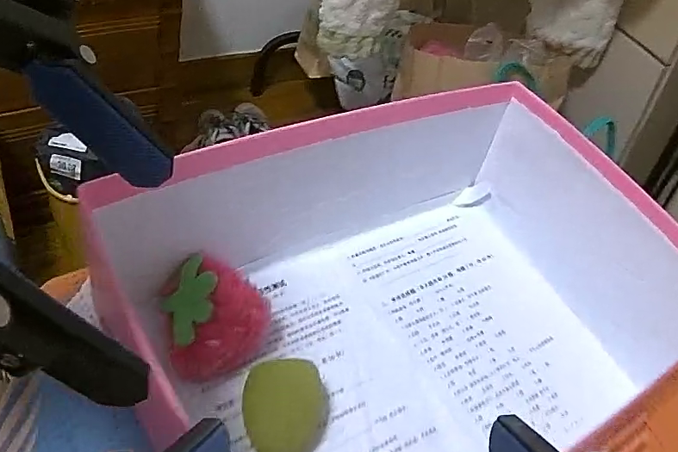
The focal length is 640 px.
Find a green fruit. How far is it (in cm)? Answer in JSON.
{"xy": [283, 401], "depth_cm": 31.7}
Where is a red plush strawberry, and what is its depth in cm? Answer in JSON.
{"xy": [218, 319], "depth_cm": 32.2}
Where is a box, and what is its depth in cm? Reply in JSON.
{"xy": [326, 173], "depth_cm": 36.4}
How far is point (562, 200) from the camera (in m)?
0.404
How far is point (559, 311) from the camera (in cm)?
41.8
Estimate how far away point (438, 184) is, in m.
0.440
